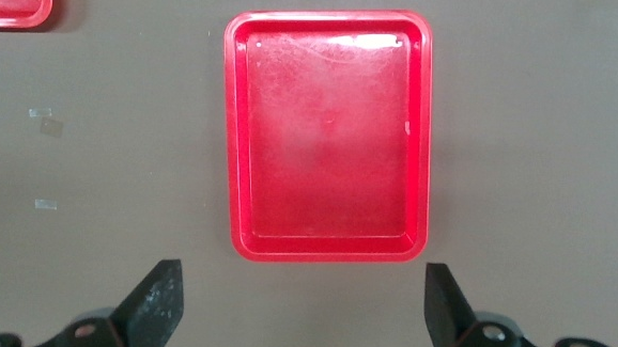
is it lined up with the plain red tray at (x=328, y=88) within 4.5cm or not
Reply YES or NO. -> NO
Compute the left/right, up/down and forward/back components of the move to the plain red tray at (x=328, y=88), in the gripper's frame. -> 0.6cm right; 5.8cm up; 40.9cm forward
